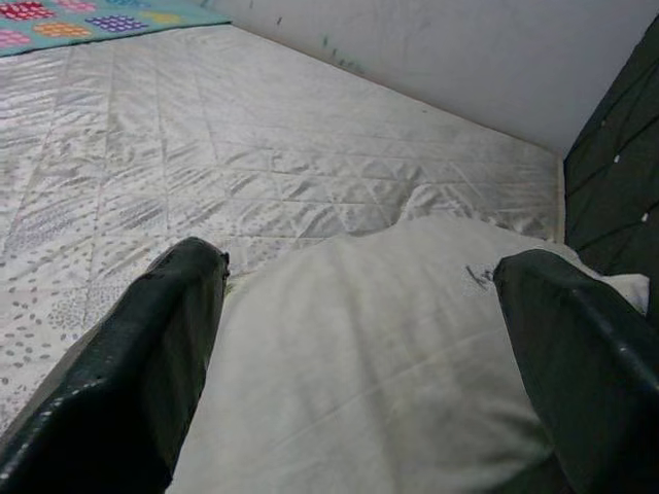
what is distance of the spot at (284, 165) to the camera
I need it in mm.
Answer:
about 847 millimeters
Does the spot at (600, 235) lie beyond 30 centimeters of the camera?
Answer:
yes
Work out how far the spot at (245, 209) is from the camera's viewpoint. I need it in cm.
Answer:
about 70.8 centimeters
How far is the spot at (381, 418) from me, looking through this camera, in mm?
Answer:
about 294 millimeters
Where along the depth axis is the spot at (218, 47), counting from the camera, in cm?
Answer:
about 129.6 centimeters
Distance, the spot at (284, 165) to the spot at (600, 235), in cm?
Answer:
about 58.1 centimeters
